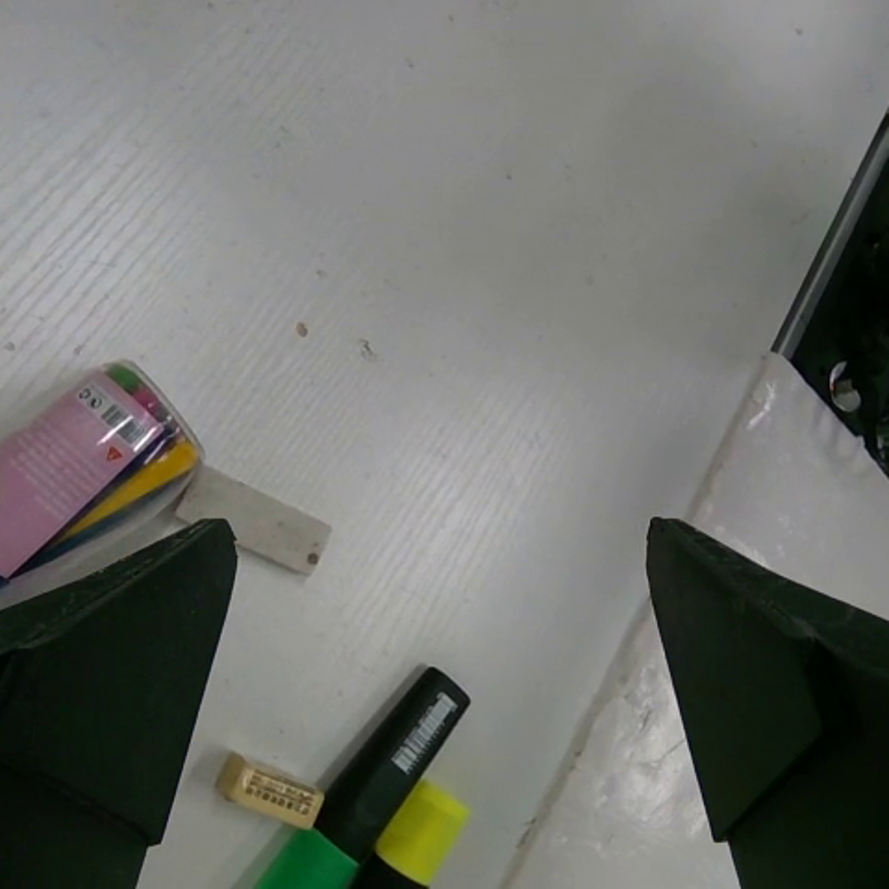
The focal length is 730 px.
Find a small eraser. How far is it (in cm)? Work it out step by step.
Position in the image: (258, 788)
Edge pixels: (221, 772), (317, 813)
Apparent span = √((317 − 221)² + (813 − 772)²) = 104 px
Physical span ≈ 3.6 cm
Distance from the camera = focal length × physical span ÷ apparent span = 730 × 3.6 ÷ 104 = 25.3 cm
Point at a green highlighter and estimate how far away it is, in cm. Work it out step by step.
Position in the image: (323, 856)
Edge pixels: (341, 774), (393, 813)
Apparent span = √((393 − 341)² + (813 − 774)²) = 65 px
Physical span ≈ 2.4 cm
Distance from the camera = focal length × physical span ÷ apparent span = 730 × 2.4 ÷ 65 = 27.0 cm
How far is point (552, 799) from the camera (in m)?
0.321
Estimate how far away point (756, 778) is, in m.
0.093
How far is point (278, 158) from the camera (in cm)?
28.1
